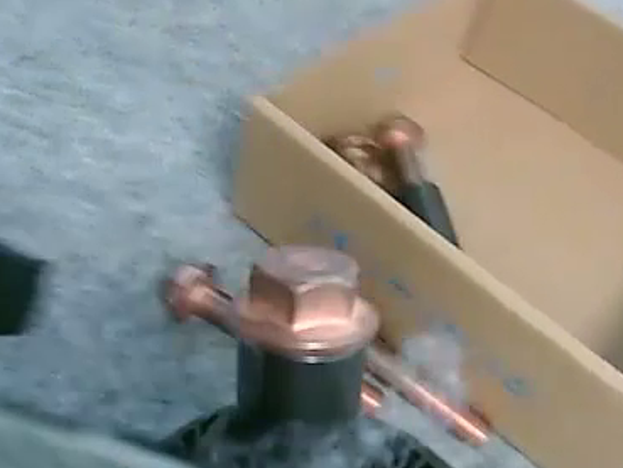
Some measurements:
measured depth of the spot at pixel 350,242 - 23 centimetres
point-to-point distance the spot at pixel 350,242–the spot at pixel 39,228 - 10 centimetres
true distance the spot at pixel 178,223 to the spot at pixel 600,342 - 15 centimetres
distance camera to the spot at pixel 333,450 - 10 centimetres
line length the spot at pixel 333,450 to the spot at pixel 579,446 - 13 centimetres
